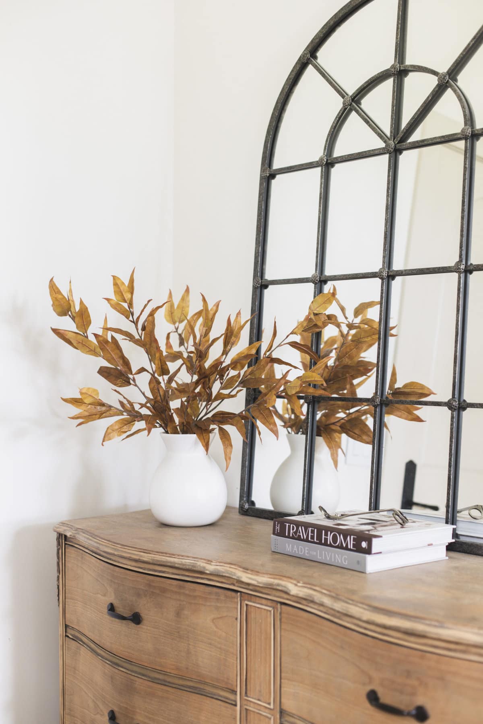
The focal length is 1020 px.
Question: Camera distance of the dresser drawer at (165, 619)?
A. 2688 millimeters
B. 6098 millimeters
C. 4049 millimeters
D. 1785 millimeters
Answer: D

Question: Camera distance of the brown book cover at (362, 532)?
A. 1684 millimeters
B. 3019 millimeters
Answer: A

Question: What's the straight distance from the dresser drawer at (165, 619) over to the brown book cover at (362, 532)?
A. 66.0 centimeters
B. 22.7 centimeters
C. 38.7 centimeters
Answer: C

